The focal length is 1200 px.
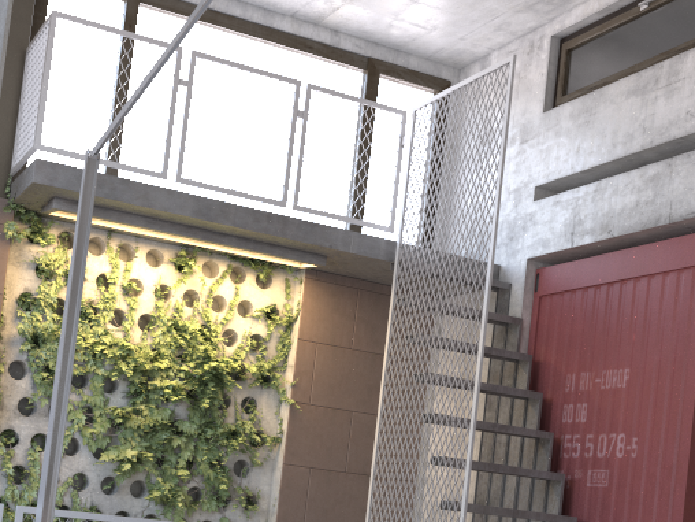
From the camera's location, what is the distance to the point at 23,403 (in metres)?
8.96

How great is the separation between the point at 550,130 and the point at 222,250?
2.65 m

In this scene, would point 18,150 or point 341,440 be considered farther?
point 341,440

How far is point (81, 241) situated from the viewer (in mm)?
5735

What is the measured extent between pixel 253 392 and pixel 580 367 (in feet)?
8.68

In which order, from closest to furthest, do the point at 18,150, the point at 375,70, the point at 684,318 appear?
the point at 684,318, the point at 18,150, the point at 375,70

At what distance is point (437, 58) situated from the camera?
10674 mm

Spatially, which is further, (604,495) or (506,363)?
(506,363)

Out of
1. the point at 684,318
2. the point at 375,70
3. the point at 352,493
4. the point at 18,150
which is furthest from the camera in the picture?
the point at 375,70

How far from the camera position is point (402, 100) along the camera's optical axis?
10.6 meters

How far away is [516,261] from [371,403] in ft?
5.45

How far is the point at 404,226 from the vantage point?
903cm

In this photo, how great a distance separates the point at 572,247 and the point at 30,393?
409 centimetres

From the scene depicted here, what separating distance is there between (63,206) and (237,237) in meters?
1.28

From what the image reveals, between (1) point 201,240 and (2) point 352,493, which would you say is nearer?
(1) point 201,240

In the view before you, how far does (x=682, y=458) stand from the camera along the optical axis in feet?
24.2

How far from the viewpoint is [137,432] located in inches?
356

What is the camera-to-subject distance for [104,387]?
30.3ft

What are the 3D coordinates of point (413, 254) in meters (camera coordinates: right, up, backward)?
(0.50, 0.04, -9.24)

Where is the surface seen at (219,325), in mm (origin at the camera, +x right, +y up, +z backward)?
(-1010, -511, -9511)

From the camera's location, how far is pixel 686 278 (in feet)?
25.4

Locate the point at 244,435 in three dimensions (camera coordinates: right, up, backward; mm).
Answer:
(-819, -1371, -9421)

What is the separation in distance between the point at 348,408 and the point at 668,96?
11.4ft
